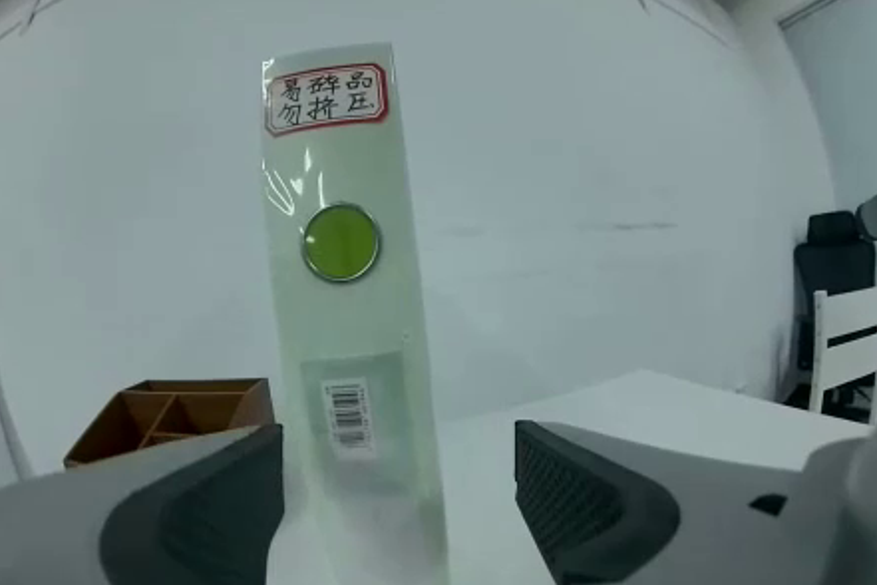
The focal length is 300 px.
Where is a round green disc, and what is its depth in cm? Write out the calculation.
Location: (339, 237)
Edges: (303, 243), (378, 243)
Size in pixels = 378 - 303 = 75 px
Physical size ≈ 2.6 cm
Depth = focal length × physical size / size in pixels = 300 × 2.6 / 75 = 10.4 cm
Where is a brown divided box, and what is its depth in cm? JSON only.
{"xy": [146, 414], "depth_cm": 27.3}
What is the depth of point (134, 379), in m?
0.515
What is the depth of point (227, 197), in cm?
55.4
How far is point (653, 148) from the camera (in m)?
0.725
